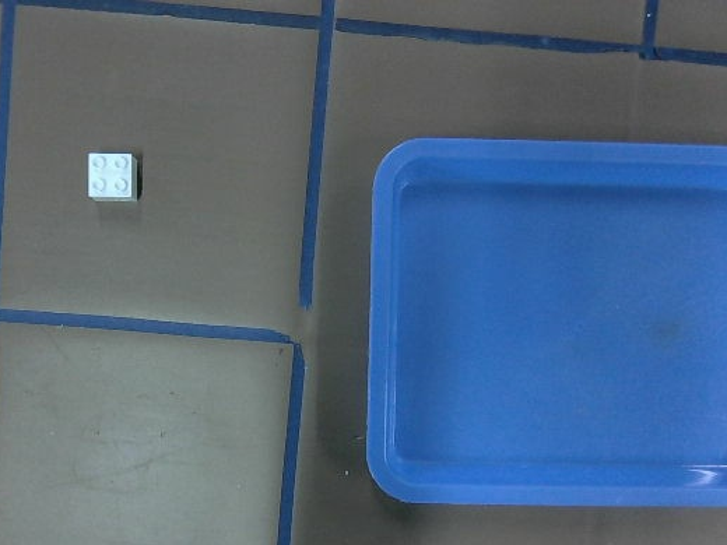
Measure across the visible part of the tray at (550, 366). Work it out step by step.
Actual size ≈ 26.5 cm
Edges: (547, 503), (554, 141)
Apparent size = √((554 - 547)² + (503 - 141)²) = 362 px
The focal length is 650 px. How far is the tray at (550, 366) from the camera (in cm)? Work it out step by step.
Depth = focal length × actual size / apparent size = 650 × 26.5 / 362 = 47.6 cm
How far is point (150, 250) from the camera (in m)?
0.503
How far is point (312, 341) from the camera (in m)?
0.506
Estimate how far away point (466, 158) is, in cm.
47.1
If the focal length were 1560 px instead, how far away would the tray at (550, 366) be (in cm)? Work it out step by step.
Depth = focal length × actual size / apparent size = 1560 × 26.5 / 362 = 114.2 cm
